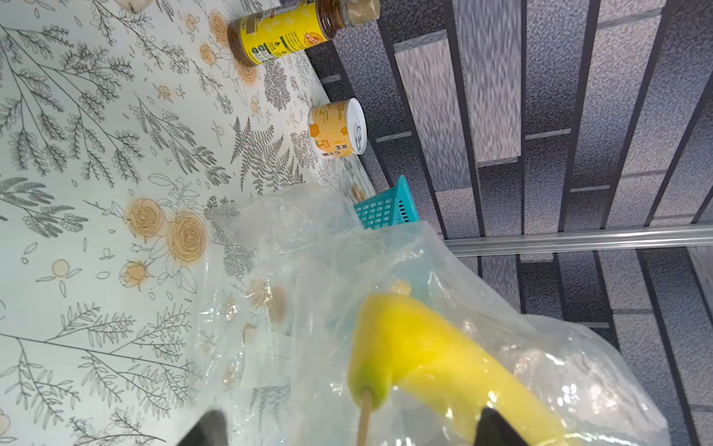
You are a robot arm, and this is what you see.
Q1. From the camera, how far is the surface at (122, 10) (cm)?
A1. 25.8

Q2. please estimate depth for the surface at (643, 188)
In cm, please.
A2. 76.2

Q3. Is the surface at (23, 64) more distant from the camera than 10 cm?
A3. yes

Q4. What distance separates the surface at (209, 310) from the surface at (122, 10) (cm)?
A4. 22.7

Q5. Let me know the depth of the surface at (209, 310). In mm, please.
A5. 318

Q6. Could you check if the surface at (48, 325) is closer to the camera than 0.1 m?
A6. no

